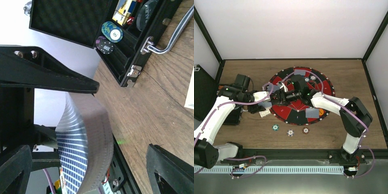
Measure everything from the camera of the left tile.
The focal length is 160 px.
1. Please compare the surface at (19,14) and the bowed deck at pixel (87,141) and say which is nearer to the camera.
A. the surface at (19,14) B. the bowed deck at pixel (87,141)
B
2. Tell me the distance from the viewpoint to the surface at (18,94).
A. 213 mm B. 145 mm
B
3. Quick one: depth of the surface at (165,11)?
A. 275 mm B. 1222 mm C. 580 mm D. 131 mm
A
4. Now determine: the surface at (59,115) or the surface at (189,10), which is farther from the camera?
A. the surface at (59,115) B. the surface at (189,10)
A
5. Where along the depth axis is the surface at (106,48), counting from the camera?
A. 221 mm B. 448 mm
B
6. Can you tell how far the surface at (63,125) is from the camera?
A. 123 mm B. 185 mm
A
7. The bowed deck at pixel (87,141) is how far from the surface at (59,115)?
A. 401 mm B. 1116 mm C. 669 mm D. 241 mm
C
